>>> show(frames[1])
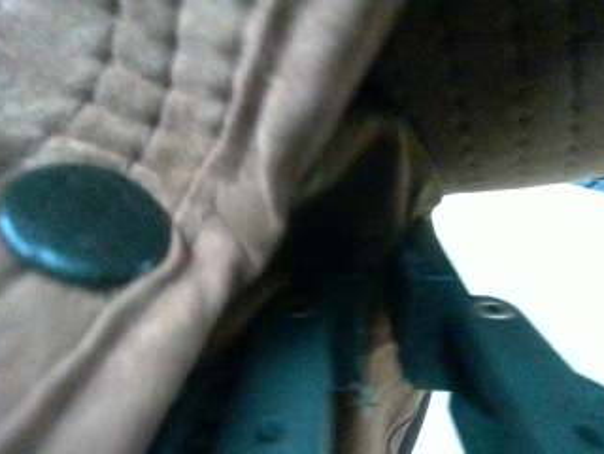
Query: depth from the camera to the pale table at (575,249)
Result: 40.6 cm
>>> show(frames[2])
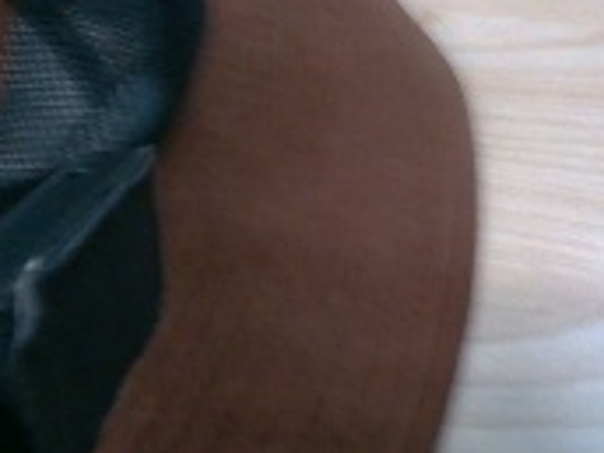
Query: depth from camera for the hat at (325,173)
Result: 19.9 cm
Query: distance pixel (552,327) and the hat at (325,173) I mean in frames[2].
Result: 7.2 cm
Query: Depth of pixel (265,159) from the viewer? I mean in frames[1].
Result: 6.3 cm
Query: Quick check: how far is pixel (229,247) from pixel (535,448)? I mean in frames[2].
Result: 8.7 cm
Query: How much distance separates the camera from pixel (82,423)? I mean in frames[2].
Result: 7.9 cm
